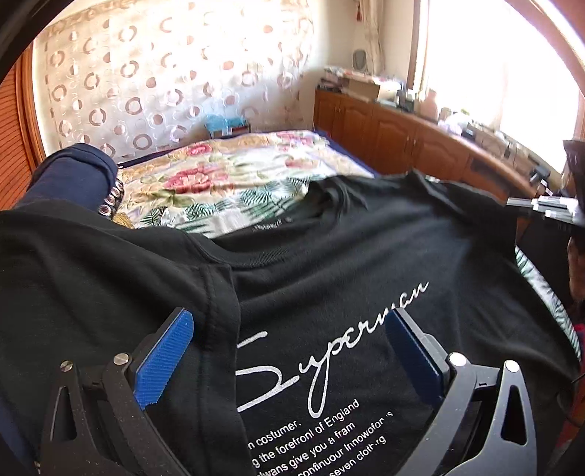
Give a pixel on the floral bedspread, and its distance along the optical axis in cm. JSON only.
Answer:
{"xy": [227, 179], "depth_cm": 83.9}

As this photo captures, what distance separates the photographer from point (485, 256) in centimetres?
21.7

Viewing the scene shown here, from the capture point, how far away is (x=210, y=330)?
0.124 meters

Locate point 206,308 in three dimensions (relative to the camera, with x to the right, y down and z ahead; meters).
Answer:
(-0.052, 0.042, 0.127)

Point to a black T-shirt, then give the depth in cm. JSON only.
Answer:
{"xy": [331, 265], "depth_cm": 18.9}

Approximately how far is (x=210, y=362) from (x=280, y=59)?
203.6cm

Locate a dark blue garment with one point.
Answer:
[70,175]

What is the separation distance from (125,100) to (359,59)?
201.3 cm

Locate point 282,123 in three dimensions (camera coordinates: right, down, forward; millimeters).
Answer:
(-82, -1014, 1855)

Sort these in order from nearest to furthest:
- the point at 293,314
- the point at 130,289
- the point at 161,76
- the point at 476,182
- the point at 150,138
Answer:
the point at 130,289, the point at 293,314, the point at 476,182, the point at 161,76, the point at 150,138

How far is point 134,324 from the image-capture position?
10.0 cm

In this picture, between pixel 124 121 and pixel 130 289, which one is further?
pixel 124 121

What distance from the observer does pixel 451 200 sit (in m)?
0.291

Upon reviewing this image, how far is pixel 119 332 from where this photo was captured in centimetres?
9.1

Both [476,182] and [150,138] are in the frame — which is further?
[150,138]

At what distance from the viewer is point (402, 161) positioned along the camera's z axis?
51.41 inches

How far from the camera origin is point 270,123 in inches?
71.14

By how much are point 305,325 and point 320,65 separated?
86.45 inches

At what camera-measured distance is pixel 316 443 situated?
0.090 metres

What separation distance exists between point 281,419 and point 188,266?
11.7cm
